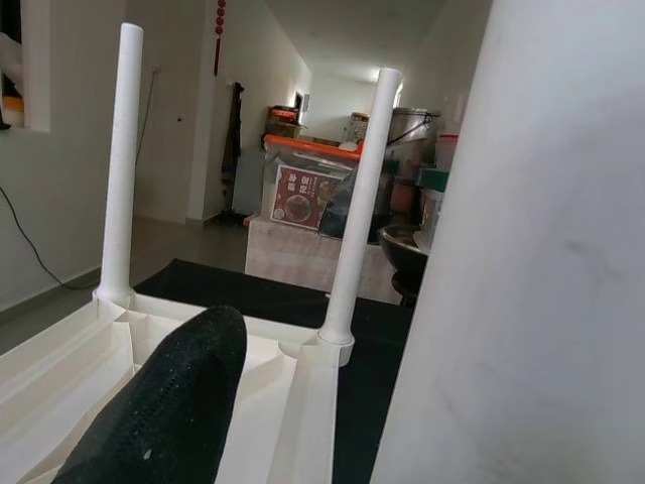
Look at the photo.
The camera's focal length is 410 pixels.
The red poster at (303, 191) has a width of 17.0 cm.
